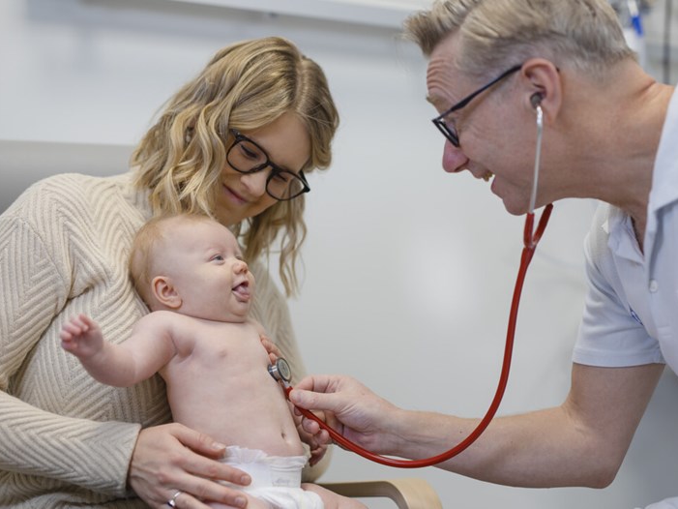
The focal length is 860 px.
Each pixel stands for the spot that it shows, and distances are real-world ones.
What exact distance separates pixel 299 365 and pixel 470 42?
0.85 meters

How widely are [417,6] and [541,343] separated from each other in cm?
102

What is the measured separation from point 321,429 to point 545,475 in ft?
1.34

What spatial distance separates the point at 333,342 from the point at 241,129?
83 centimetres

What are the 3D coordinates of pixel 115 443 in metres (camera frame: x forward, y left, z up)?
(1.34, 0.34, -0.29)

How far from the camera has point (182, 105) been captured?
1.68 meters

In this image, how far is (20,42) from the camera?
196 centimetres

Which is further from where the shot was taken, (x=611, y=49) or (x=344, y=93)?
(x=344, y=93)

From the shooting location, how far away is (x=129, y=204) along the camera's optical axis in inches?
63.4

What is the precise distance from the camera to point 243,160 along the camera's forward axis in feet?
5.30

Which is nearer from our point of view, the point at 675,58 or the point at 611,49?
the point at 611,49

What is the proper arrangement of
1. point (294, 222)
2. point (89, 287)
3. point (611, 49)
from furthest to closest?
point (294, 222) > point (89, 287) > point (611, 49)

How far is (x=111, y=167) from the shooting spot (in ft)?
6.00

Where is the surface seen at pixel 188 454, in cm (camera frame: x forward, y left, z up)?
(129, 22, -29)

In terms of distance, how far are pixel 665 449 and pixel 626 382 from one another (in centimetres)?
133

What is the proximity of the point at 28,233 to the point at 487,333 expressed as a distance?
1.41 metres

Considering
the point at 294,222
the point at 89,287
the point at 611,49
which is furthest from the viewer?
the point at 294,222

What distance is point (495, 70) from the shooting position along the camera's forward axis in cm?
126

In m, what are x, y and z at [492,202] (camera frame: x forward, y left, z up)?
(2.48, -0.44, 0.15)

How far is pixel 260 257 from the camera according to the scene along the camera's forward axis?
1924 millimetres

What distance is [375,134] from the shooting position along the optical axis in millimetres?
2326

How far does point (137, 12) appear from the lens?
206 cm
